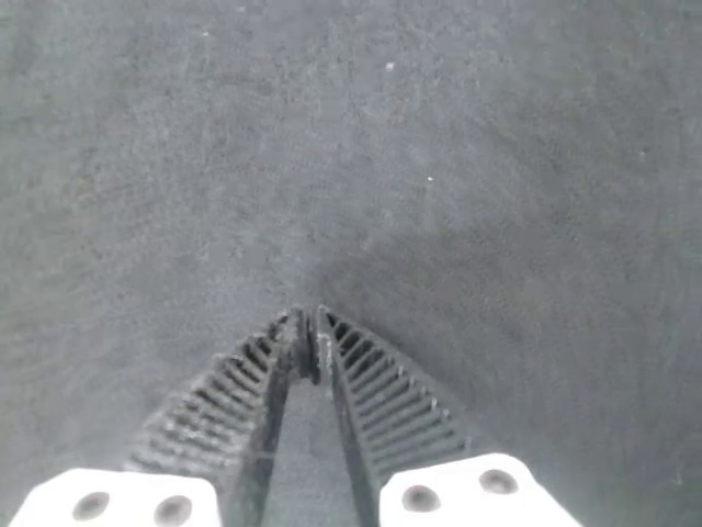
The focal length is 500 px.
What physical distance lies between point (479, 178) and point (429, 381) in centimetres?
6.0

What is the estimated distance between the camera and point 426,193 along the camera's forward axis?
133mm

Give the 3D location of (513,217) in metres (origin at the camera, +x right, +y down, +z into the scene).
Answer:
(0.045, -0.010, 0.133)

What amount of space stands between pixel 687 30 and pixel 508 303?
3.37 inches

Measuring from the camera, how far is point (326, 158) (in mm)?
133

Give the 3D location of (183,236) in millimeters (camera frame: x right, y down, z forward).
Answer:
(-43, -5, 134)

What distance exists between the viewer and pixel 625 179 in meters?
0.132

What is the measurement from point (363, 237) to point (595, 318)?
0.214 feet

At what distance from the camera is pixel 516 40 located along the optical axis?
13.1 centimetres

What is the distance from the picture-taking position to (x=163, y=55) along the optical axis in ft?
0.433

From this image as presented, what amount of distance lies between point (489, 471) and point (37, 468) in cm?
12.6

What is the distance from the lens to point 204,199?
0.134m

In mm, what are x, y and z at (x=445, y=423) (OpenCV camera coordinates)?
(18, 29, 88)

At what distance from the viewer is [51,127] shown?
133 millimetres

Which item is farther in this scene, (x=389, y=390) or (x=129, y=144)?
(x=129, y=144)

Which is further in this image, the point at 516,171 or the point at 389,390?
the point at 516,171

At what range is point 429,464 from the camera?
0.263ft

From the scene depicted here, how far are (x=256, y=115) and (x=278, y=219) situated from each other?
0.028 metres

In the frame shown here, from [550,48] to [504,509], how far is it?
11.2 centimetres

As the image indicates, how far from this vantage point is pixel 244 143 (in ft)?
0.435

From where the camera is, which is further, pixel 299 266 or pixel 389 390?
pixel 299 266
